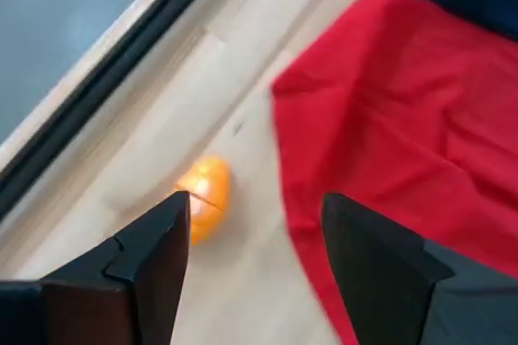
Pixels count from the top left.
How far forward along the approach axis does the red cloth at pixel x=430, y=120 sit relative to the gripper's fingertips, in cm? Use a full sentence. Along where the gripper points, the separation between its tips and the red cloth at pixel x=430, y=120 is 21.3 centimetres.
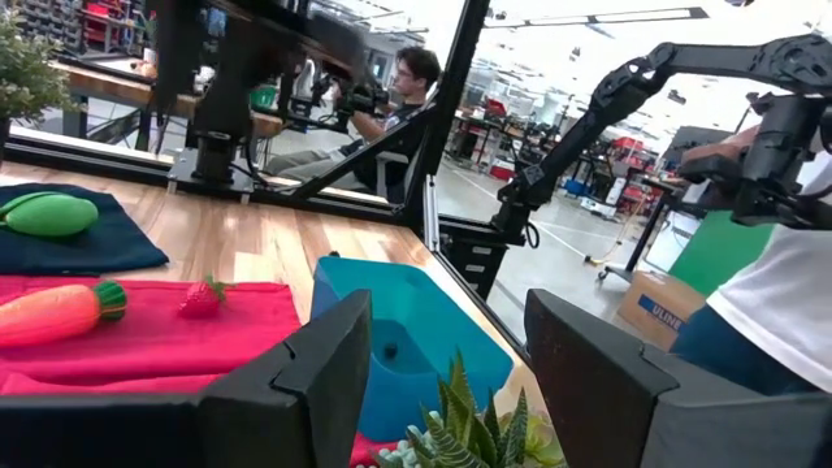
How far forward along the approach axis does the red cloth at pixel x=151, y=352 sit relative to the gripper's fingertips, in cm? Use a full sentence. Along where the gripper points, the separation between its tips and the red cloth at pixel x=151, y=352 is 17.5 centimetres.
